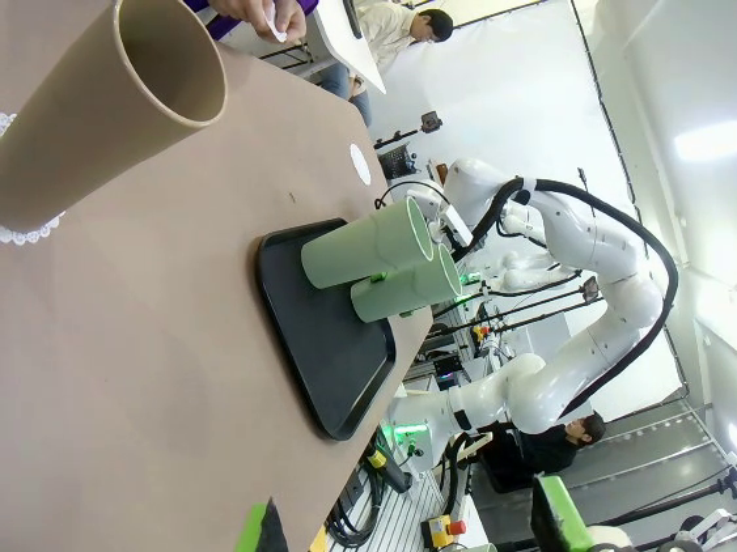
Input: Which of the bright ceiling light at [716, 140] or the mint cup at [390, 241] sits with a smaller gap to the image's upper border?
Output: the bright ceiling light
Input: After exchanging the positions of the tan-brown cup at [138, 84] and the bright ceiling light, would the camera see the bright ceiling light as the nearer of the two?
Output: yes
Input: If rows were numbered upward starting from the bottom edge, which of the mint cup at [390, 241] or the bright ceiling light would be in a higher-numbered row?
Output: the bright ceiling light
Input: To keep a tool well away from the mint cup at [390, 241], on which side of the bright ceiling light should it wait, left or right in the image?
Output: right
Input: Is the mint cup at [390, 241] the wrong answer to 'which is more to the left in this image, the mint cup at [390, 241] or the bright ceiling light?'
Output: no
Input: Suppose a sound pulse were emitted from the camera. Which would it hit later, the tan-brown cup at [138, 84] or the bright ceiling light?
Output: the bright ceiling light
